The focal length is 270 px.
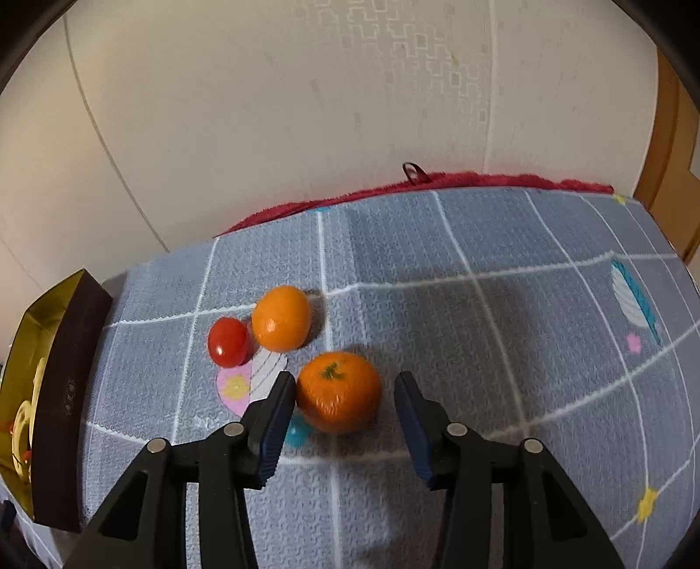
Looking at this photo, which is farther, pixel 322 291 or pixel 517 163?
pixel 517 163

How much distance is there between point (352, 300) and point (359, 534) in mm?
127

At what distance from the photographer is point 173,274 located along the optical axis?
8.74 inches

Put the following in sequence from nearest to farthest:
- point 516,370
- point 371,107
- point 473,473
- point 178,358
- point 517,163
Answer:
point 473,473 < point 516,370 < point 178,358 < point 371,107 < point 517,163

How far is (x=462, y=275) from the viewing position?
15.9cm

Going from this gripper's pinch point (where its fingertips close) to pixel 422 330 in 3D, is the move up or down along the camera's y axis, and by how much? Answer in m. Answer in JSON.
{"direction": "up", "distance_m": 0.023}

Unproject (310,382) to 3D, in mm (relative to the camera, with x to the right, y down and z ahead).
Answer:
(-13, 30, 101)

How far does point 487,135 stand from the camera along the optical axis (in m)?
0.212

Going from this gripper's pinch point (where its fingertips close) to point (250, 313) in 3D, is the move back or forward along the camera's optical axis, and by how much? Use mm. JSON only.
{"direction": "forward", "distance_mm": 43}

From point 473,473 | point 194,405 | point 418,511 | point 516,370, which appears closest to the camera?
point 473,473

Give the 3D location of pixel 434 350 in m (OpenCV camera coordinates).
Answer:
(0.047, 0.024, 0.133)

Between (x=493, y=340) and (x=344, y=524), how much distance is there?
0.117 meters

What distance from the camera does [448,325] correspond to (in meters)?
0.140

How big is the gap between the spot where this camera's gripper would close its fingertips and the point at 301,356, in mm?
31

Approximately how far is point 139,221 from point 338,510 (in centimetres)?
34.6

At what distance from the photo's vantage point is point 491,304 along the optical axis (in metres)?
0.142

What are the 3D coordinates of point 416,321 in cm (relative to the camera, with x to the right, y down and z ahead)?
(4.0, 0.9, 14.6)

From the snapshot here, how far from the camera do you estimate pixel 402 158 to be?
0.770 ft

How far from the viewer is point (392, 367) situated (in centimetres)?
13.2

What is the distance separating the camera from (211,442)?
2.59 inches

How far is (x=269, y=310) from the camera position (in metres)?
0.133

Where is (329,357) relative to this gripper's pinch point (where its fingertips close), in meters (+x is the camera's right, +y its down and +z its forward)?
(-0.007, -0.015, -0.021)

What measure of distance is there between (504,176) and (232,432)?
1.059 feet

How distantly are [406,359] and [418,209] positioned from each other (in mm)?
129

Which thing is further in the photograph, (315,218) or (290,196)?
(290,196)

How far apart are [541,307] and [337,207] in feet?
0.577

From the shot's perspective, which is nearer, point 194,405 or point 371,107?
point 194,405
